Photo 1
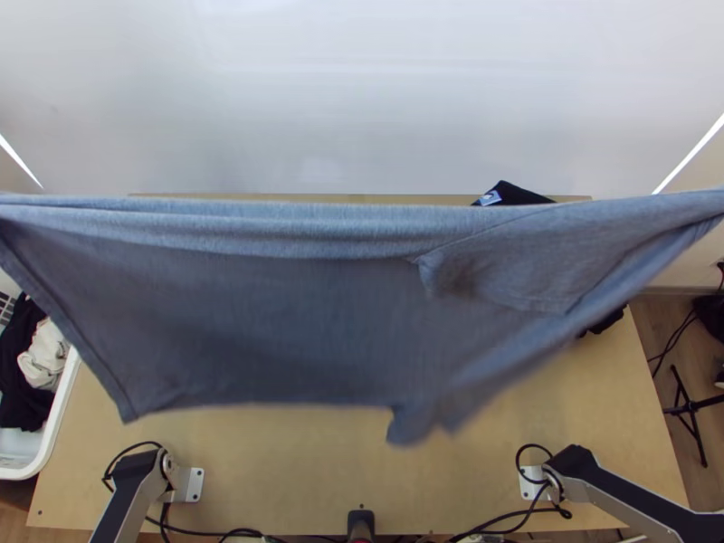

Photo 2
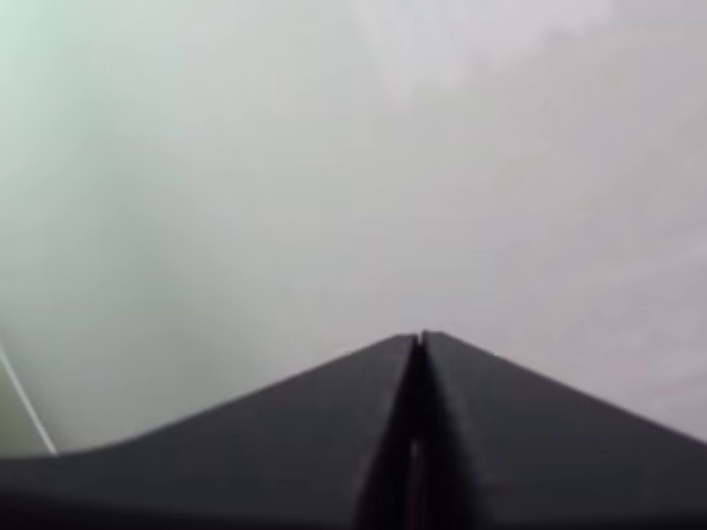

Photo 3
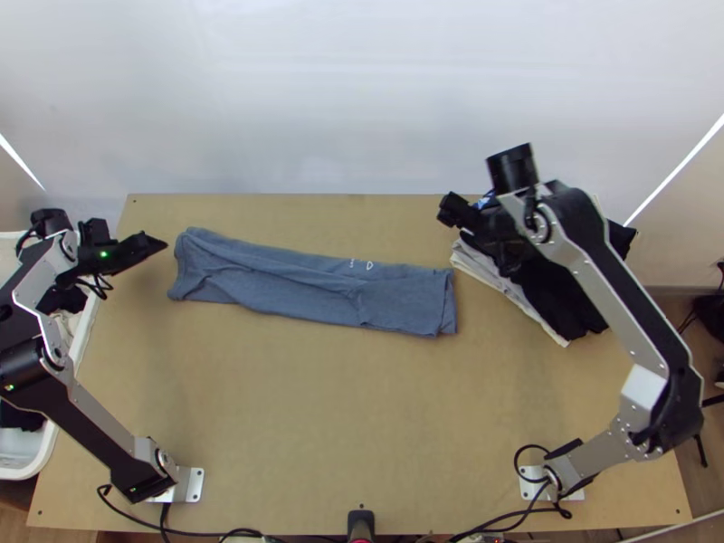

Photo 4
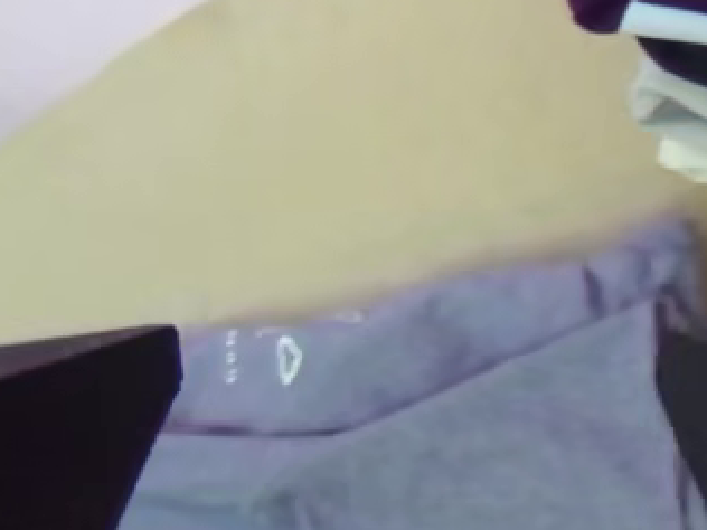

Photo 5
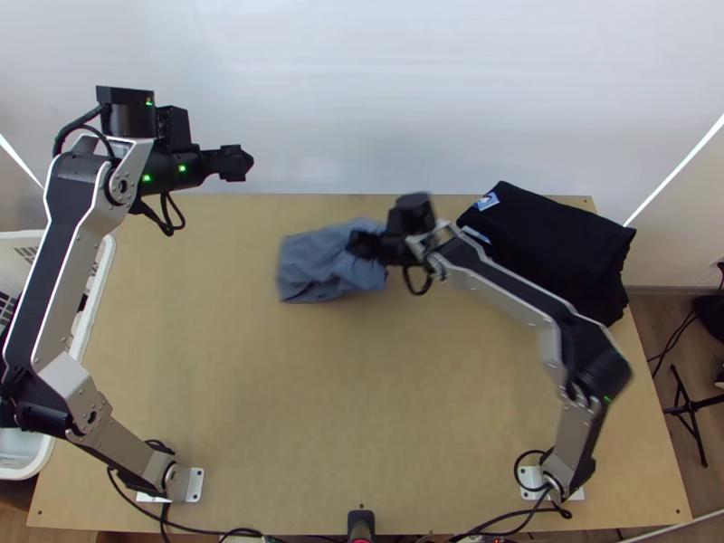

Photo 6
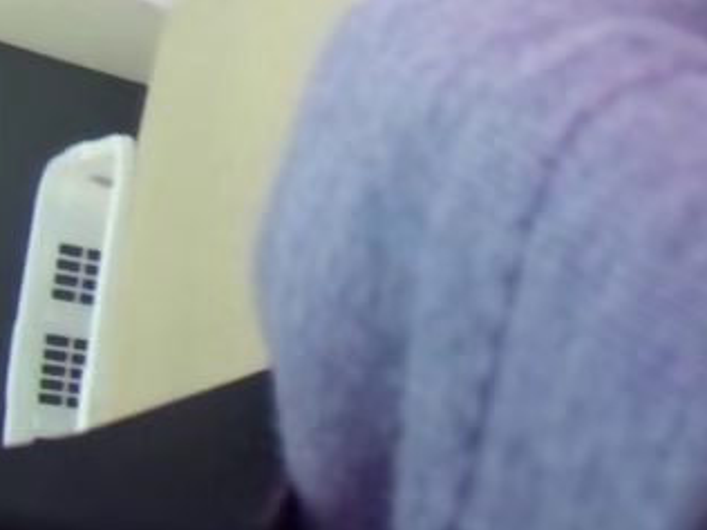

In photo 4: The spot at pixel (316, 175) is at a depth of 40.4 centimetres.
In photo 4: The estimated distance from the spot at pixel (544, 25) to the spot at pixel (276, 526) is 29.2 centimetres.
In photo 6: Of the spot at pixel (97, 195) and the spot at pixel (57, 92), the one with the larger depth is the spot at pixel (57, 92).
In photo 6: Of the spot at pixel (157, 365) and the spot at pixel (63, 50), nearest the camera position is the spot at pixel (157, 365).
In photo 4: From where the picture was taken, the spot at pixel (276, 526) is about 39.6 centimetres away.
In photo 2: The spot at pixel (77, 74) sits 100.2 centimetres from the camera.
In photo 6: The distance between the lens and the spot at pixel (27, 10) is 120.9 centimetres.
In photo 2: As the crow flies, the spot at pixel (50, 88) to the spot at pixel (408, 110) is 56.3 centimetres.
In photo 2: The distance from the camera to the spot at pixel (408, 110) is 79.4 centimetres.
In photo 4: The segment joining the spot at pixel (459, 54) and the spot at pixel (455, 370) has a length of 15.5 centimetres.
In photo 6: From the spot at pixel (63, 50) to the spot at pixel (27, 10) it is 22.7 centimetres.
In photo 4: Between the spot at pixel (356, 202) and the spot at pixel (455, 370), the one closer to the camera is the spot at pixel (455, 370).
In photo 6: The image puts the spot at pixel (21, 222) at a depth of 148.3 centimetres.
